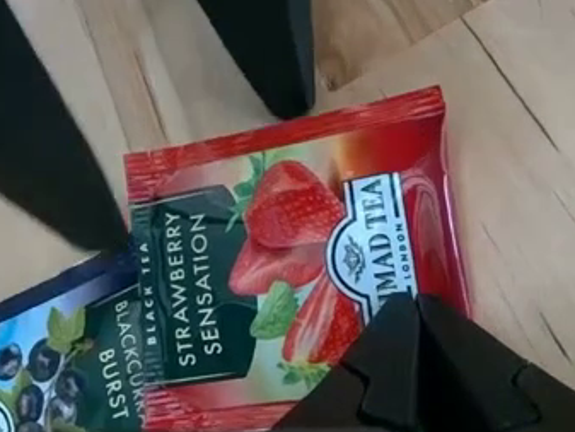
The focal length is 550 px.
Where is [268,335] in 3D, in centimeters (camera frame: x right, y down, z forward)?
(-0.3, 2.0, 9.1)

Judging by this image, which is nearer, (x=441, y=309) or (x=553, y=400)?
(x=553, y=400)

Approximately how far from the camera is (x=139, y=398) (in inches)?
3.85

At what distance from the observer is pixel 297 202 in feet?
0.302

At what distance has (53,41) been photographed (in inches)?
5.15

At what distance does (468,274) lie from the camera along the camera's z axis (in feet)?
0.265

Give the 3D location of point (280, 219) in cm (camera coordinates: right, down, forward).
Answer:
(-0.1, 0.1, 9.3)

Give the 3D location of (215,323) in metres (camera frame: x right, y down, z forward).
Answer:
(-0.012, 0.018, 0.095)

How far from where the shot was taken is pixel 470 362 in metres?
0.071

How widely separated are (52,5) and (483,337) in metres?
0.118

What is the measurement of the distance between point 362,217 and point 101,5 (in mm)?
81

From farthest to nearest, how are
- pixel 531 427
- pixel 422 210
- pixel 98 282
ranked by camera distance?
pixel 98 282 > pixel 422 210 > pixel 531 427

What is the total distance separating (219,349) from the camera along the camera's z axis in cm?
9.4

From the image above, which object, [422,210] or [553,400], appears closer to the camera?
[553,400]

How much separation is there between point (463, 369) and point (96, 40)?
0.339 feet

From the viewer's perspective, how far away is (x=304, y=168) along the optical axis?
0.092 meters

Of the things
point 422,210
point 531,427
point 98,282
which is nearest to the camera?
point 531,427

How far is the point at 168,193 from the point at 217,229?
12 mm

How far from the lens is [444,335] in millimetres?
80

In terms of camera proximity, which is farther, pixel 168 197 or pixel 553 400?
pixel 168 197

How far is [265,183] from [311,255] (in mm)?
15

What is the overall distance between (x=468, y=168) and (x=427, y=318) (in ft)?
0.081

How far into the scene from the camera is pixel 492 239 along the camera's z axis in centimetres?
8.0
